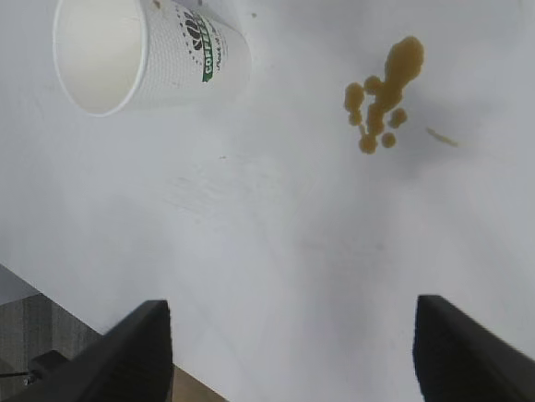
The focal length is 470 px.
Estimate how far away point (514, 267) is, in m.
0.274
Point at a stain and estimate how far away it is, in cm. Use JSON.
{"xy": [404, 62], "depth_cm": 28.9}
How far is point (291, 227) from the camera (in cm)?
35.0
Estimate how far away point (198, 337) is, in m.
0.411
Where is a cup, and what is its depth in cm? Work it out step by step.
Location: (127, 54)
Endpoints: (54, 58), (250, 58)
Span in pixels = 250 - 54 = 196 px
Physical span ≈ 13.1 cm
Distance from the camera = focal length · physical span / span in pixels = 470 · 13.1 / 196 = 31.4 cm
